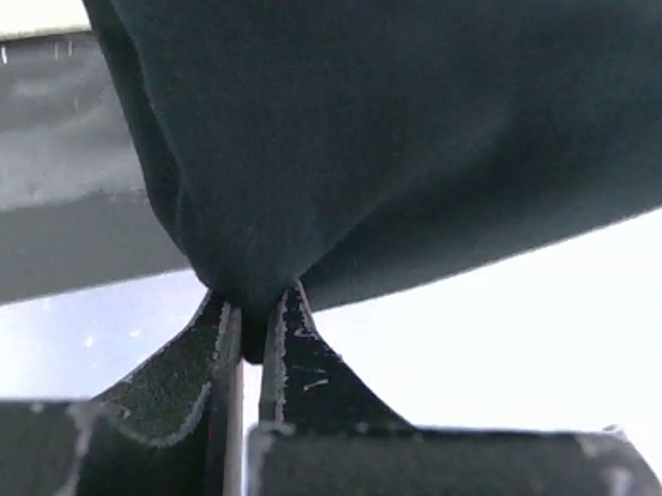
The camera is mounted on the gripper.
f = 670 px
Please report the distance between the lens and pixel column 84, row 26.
~20cm.
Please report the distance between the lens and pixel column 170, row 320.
~33cm.
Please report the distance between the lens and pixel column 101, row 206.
~26cm.
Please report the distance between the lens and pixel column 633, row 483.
~3cm.
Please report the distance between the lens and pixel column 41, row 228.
~25cm.
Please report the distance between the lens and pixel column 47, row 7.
~19cm.
